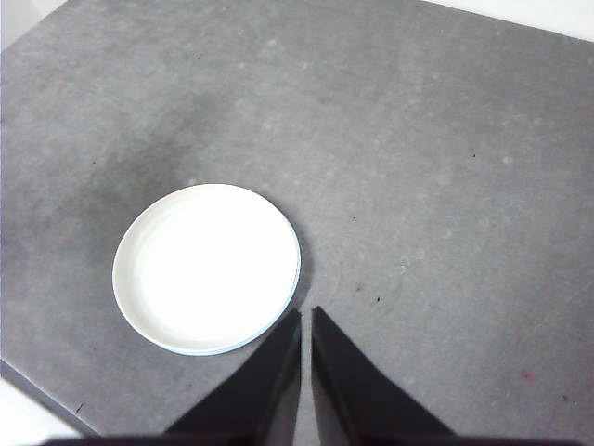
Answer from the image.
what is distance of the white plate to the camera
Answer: The white plate sits about 0.493 m away.
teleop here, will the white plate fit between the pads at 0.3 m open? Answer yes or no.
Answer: Yes.
